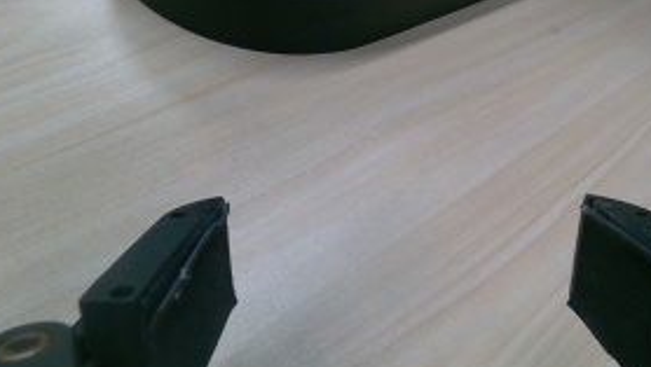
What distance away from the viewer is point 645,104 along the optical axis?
22.5 cm

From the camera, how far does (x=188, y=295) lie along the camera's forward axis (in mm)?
79

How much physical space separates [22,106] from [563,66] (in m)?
0.217

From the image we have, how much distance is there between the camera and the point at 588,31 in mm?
247

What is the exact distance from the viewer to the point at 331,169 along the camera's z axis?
6.90 inches

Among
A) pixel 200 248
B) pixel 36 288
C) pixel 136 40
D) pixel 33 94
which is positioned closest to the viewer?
pixel 200 248

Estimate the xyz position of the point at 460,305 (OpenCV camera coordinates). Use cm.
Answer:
(4.2, 3.8, 15.6)

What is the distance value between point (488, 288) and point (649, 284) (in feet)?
0.290

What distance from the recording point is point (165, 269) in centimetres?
7.4

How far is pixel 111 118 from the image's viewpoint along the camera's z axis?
17.1cm

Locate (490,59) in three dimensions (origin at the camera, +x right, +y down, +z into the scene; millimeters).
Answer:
(73, -55, 222)

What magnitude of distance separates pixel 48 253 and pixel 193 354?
84 mm

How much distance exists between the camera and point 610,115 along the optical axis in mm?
216

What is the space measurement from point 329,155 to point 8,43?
116 mm

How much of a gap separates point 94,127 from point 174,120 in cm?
2.5

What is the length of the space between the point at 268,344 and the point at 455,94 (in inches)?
4.92

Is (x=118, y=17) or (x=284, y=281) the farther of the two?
(x=118, y=17)

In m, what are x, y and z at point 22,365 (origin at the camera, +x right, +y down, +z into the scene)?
(-0.036, 0.022, 0.062)

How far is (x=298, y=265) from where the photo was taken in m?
0.154

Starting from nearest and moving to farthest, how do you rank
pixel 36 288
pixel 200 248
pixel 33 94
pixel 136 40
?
1. pixel 200 248
2. pixel 36 288
3. pixel 33 94
4. pixel 136 40

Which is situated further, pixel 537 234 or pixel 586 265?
pixel 537 234

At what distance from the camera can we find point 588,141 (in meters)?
0.205

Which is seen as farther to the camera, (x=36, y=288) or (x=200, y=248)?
(x=36, y=288)
